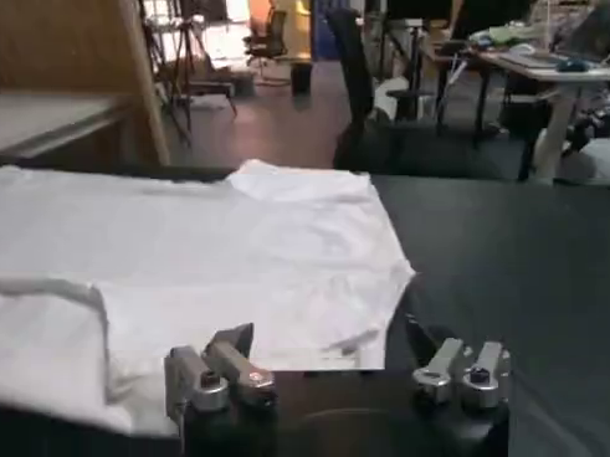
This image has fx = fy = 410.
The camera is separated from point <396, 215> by 47 centimeters.
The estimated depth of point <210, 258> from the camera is 40 centimeters.
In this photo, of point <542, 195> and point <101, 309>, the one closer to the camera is point <101, 309>.
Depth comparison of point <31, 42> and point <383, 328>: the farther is point <31, 42>.
